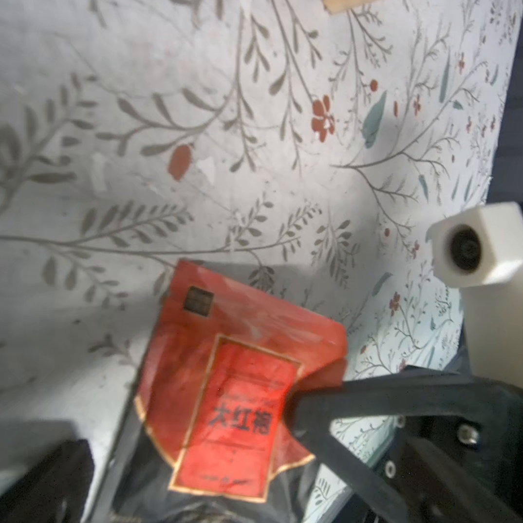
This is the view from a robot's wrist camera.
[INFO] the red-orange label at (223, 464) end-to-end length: 55 millimetres.
